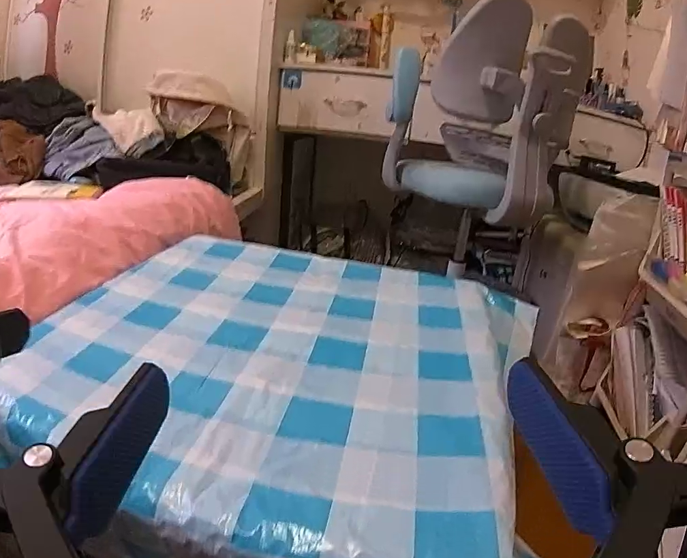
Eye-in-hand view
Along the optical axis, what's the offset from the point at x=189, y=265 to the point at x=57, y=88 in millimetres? 507 millimetres farther.
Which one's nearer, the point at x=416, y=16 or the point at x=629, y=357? The point at x=629, y=357 is nearer.
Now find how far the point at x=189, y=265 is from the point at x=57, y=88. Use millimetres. Just about 1115 millimetres.
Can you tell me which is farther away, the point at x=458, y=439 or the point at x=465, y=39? The point at x=465, y=39, I'd say.
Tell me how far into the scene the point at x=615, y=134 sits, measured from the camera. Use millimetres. The depth is 1068 millimetres.
